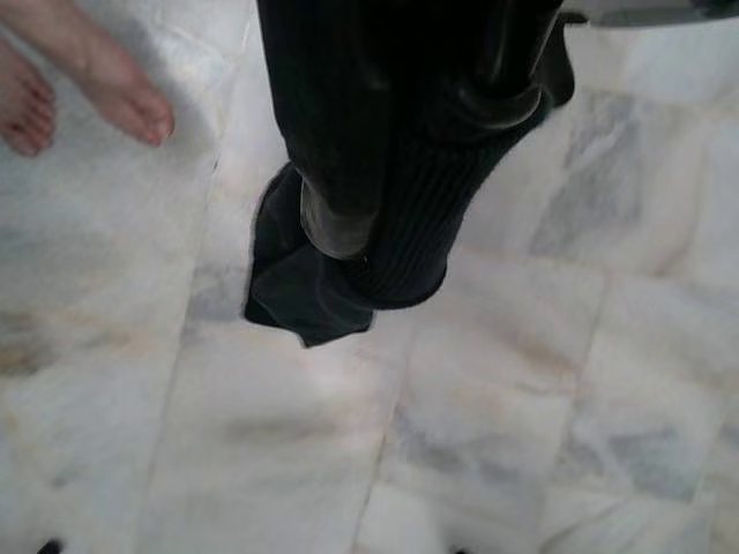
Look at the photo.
**distance from the marble floor at [485, 439] to the point at [231, 282] (centimeters)? Digits only.**
44

**Say the depth of the marble floor at [485, 439]. Give it in centimeters. Digits only.**
70

**Work out how far the point at [112, 345] is from the camera's viewpoint. Give it in centimeters. Digits only.**
61

**Need depth of the point at [121, 125] from the camera. Give it in centimeters. Digits only.**
49

**I'd like the distance from the camera to the point at [231, 282]. Give it in centimeters. Digits only.**
62

